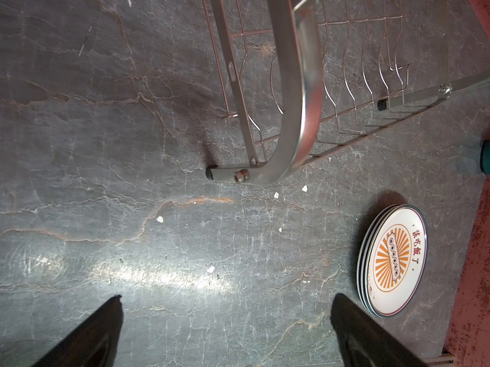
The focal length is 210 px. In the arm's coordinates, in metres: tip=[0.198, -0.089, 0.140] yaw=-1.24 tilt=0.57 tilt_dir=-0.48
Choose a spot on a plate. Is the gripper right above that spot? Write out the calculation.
Plate: pixel (393, 274)
Spot straight below the gripper: (168, 230)
Offset right in the image ≈ 0.383 m
Offset up in the image ≈ -0.117 m
Image right, in the arm's axes = (cos(yaw), sin(yaw)) = (cos(-1.24), sin(-1.24)) = (0.325, -0.946)
Image up, in the arm's axes = (-sin(yaw), cos(yaw)) = (0.946, 0.325)
Move = offset right · image right + offset up · image up = 0.383 · (0.325, -0.946) + (-0.117) · (0.946, 0.325) = (0.014, -0.400) m
Target = tip + move = (0.198, -0.089) + (0.014, -0.400) = (0.212, -0.489) m
Length of the move = √(0.014² + (-0.400)²) = 0.400 m
Lined up (within 0.02 m)? 0.400 ≥ 0.02, so no
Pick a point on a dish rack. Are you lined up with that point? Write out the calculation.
Dish rack: pixel (334, 108)
Spot straight below the gripper: (168, 230)
Offset right in the image ≈ 0.232 m
Offset up in the image ≈ 0.137 m
Image right, in the arm's axes = (cos(yaw), sin(yaw)) = (cos(-1.24), sin(-1.24)) = (0.325, -0.946)
Image up, in the arm's axes = (-sin(yaw), cos(yaw)) = (0.946, 0.325)
Move = offset right · image right + offset up · image up = 0.232 · (0.325, -0.946) + 0.137 · (0.946, 0.325) = (0.205, -0.175) m
Target = tip + move = (0.198, -0.089) + (0.205, -0.175) = (0.403, -0.264) m
Length of the move = √(0.205² + (-0.175)²) = 0.270 m
Lined up (within 0.02 m)? 0.270 ≥ 0.02, so no
